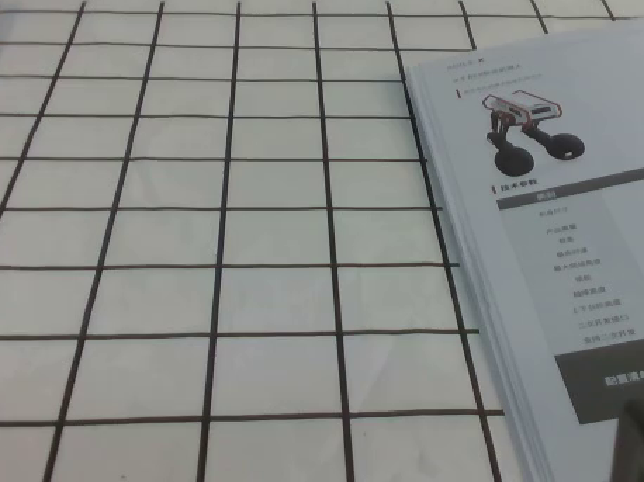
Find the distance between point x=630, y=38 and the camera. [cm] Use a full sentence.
The estimated depth of point x=630, y=38 from the camera is 46 centimeters.
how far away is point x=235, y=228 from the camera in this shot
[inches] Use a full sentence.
From the lens, point x=235, y=228 is about 15 inches away.
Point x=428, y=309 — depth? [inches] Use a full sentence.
The z-distance from the camera to point x=428, y=309 is 14 inches.
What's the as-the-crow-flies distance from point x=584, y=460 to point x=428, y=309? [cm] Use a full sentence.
distance from point x=584, y=460 to point x=428, y=309 is roughly 9 centimeters
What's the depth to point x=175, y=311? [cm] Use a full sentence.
Point x=175, y=311 is at a depth of 34 centimeters.
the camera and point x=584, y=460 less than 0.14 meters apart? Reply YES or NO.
NO.
